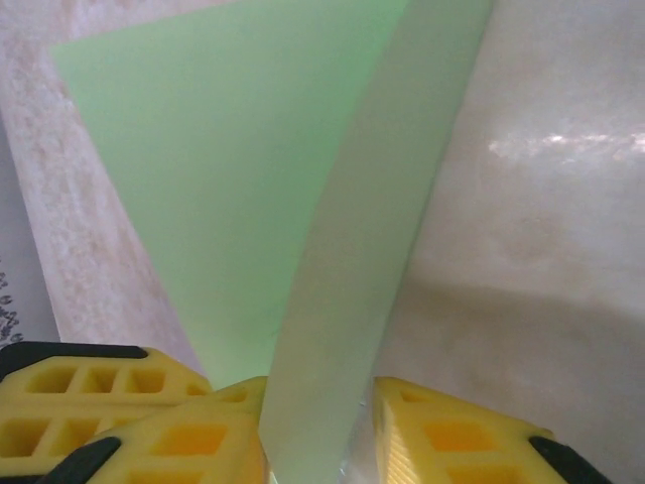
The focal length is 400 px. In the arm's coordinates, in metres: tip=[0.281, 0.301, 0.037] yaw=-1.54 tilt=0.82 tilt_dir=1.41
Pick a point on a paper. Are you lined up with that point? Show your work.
Paper: pixel (375, 196)
Going straight down, the gripper lands at: (325, 396)
Offset right in the image ≈ 0.001 m
Offset up in the image ≈ 0.046 m
Image right, in the arm's axes = (cos(yaw), sin(yaw)) = (cos(-1.54), sin(-1.54)) = (0.031, -1.000)
Image up, in the arm's axes = (-sin(yaw), cos(yaw)) = (1.000, 0.031)
Move = offset right × image right + offset up × image up = 0.001 × (0.031, -1.000) + 0.046 × (1.000, 0.031) = (0.046, 0.000) m
New position = tip + move = (0.281, 0.301) + (0.046, 0.000) = (0.327, 0.301) m
Distance to move = √(0.046² + 0.000²) = 0.046 m
Lined up (within 0.02 m)? 0.046 ≥ 0.02, so no
